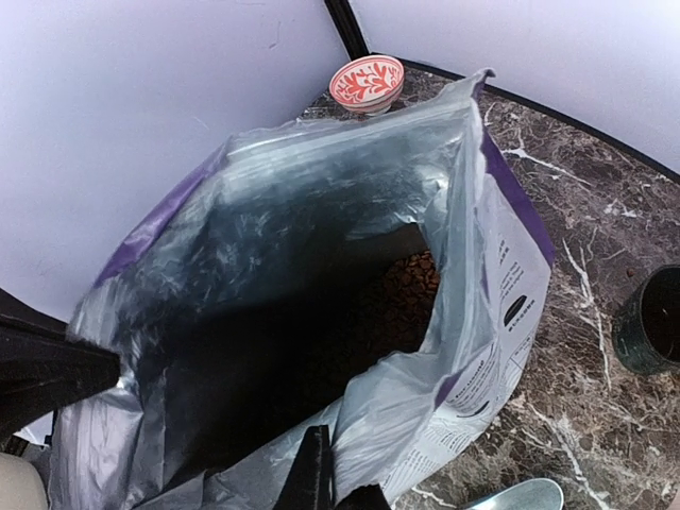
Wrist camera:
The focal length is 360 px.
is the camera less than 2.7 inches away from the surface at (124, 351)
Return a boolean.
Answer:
false
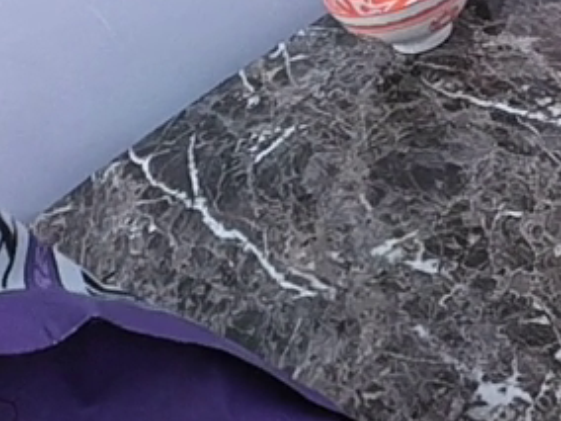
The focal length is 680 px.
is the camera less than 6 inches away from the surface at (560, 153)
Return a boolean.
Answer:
false
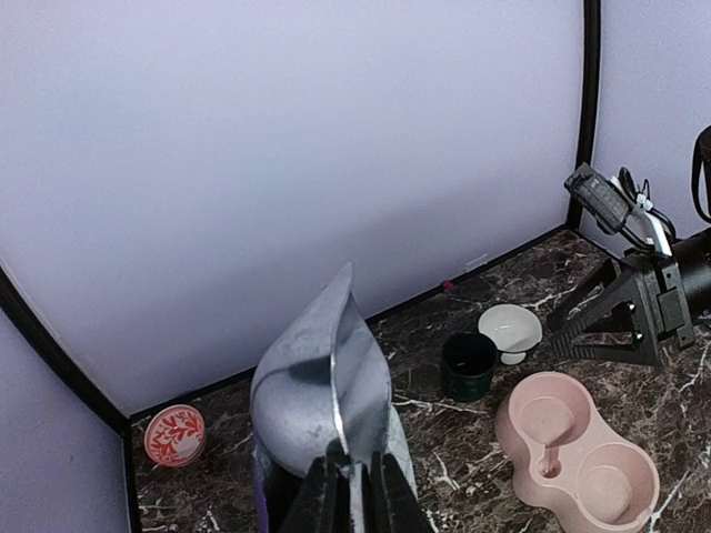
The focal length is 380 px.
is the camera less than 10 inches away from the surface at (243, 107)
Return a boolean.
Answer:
false
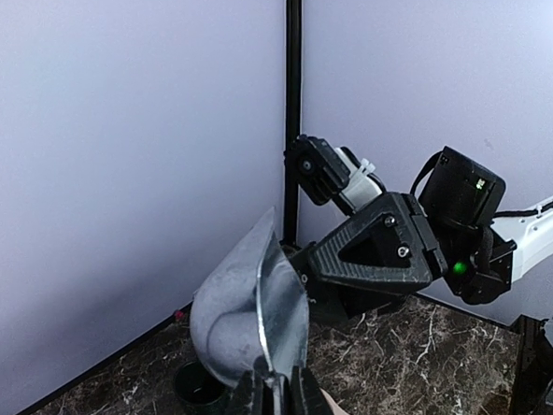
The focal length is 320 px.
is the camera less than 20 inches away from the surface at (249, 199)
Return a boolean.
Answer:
false
